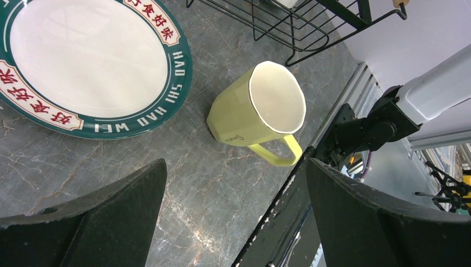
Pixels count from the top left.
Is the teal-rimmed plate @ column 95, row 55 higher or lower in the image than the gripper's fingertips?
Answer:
The teal-rimmed plate @ column 95, row 55 is higher in the image.
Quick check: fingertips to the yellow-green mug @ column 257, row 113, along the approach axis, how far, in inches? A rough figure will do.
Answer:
Something like 3 in.
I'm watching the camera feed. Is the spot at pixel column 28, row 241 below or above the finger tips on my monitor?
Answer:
In the photo, the spot at pixel column 28, row 241 is below the finger tips.
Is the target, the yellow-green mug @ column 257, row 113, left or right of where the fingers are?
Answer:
The answer is right.
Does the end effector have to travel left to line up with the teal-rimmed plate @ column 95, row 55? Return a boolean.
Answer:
True
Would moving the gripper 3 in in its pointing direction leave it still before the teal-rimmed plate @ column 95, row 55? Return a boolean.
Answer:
True
